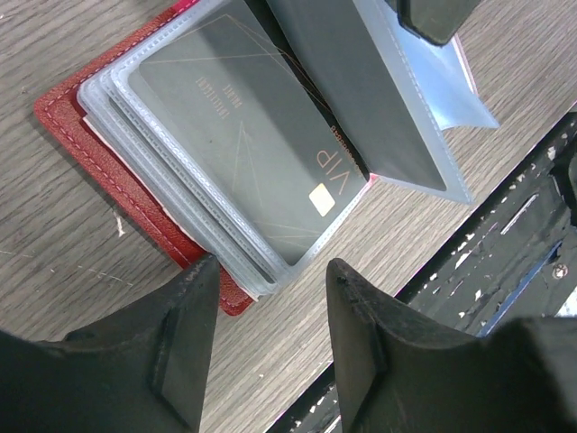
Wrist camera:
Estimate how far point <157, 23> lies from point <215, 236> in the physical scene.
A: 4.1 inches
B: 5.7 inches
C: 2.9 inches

C

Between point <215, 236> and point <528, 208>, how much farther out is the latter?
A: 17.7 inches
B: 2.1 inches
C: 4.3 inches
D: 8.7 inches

C

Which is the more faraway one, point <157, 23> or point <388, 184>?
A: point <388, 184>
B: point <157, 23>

A

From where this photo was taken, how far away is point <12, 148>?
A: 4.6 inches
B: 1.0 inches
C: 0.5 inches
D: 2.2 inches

A

